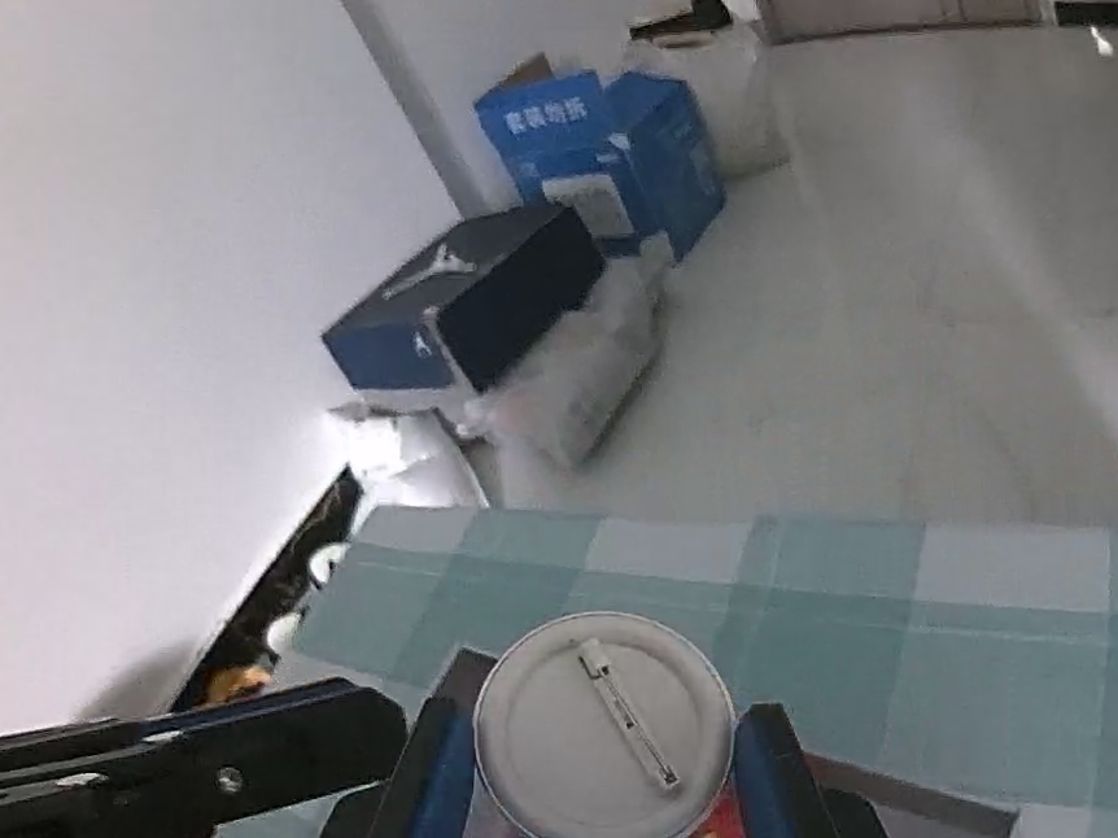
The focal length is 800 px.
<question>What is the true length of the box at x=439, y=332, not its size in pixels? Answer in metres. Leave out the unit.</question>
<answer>0.407</answer>
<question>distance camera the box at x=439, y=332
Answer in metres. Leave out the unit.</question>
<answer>0.957</answer>
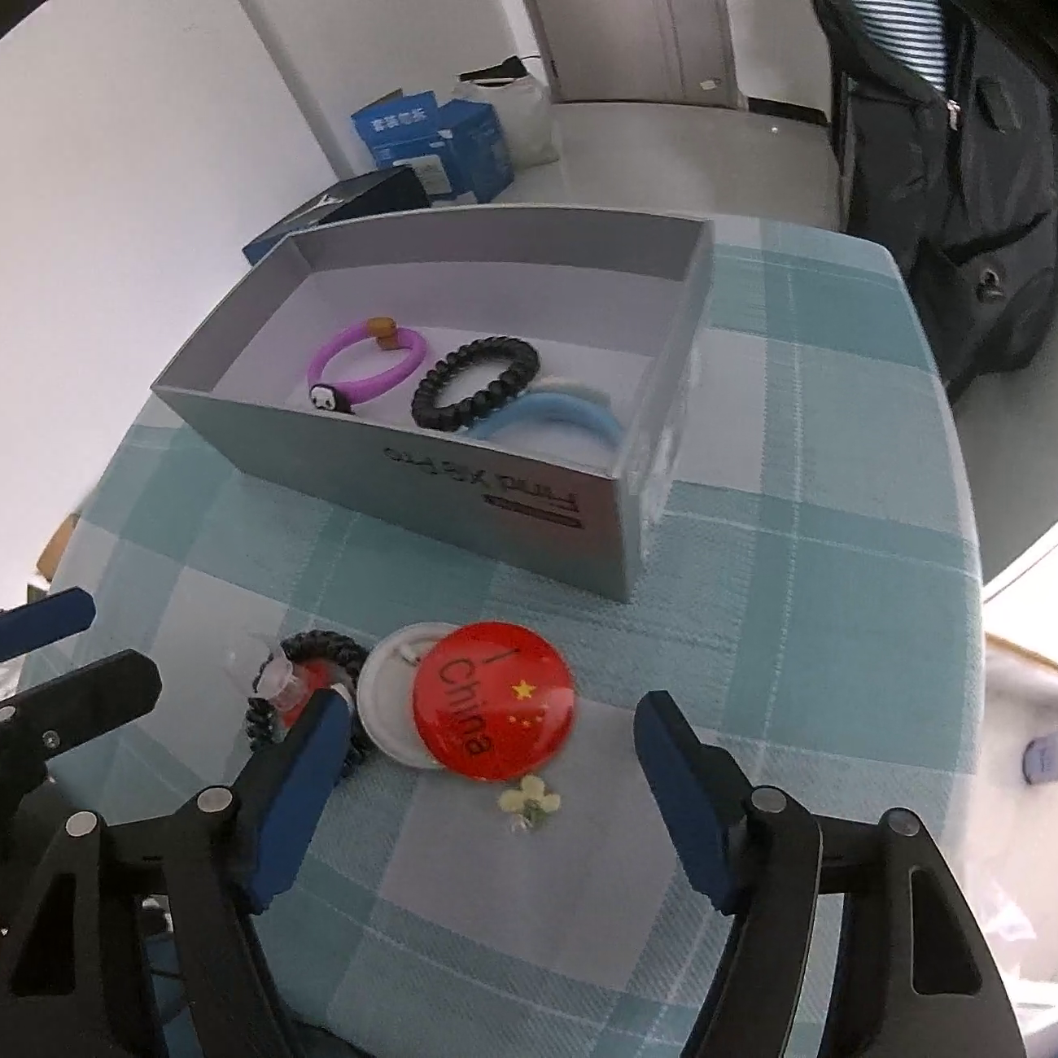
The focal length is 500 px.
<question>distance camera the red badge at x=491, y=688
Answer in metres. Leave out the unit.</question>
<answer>0.124</answer>
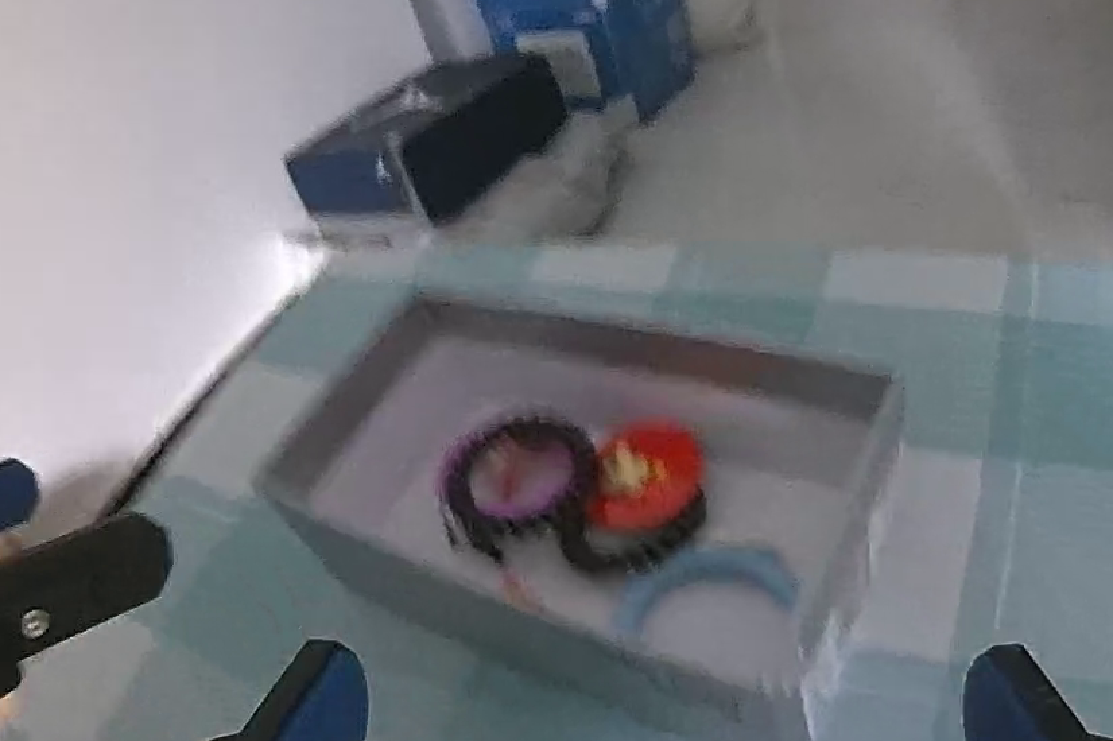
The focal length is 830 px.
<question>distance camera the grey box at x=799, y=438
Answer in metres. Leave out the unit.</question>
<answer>0.252</answer>
